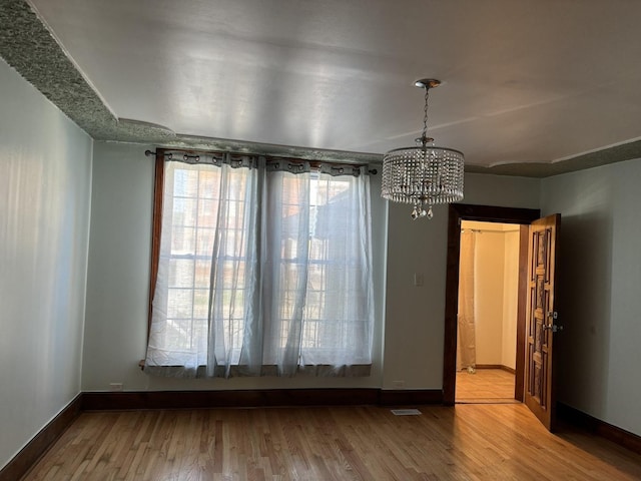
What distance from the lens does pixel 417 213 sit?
270 centimetres

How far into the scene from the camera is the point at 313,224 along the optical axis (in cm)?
458

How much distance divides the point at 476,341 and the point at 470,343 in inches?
7.5

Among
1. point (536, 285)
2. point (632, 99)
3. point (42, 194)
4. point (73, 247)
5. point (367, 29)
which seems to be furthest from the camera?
point (536, 285)

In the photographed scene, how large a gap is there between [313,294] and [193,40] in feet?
9.39

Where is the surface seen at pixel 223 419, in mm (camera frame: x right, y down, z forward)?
(-832, 1539, 4145)

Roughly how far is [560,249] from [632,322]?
0.92 meters

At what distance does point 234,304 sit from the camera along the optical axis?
4379 mm

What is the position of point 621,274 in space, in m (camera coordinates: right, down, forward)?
(2.55, 0.28, 4.08)

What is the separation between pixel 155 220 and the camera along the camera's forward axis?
4328 mm

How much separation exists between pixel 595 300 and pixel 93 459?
4.28 m

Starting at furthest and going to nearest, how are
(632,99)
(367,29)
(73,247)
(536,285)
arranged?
1. (536,285)
2. (73,247)
3. (632,99)
4. (367,29)

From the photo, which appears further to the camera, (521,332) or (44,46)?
(521,332)

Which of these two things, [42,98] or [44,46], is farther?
[42,98]

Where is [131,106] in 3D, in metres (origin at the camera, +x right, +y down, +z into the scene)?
(-1.25, -0.88, 3.18)

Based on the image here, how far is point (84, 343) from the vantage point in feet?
13.9

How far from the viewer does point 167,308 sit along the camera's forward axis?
14.1 ft

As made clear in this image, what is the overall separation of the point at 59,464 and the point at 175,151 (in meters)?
2.59

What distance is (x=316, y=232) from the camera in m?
4.58

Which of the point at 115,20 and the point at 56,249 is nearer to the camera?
the point at 115,20

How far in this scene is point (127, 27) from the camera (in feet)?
6.62

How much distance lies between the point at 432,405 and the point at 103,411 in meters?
3.06

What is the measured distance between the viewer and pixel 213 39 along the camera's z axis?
210cm
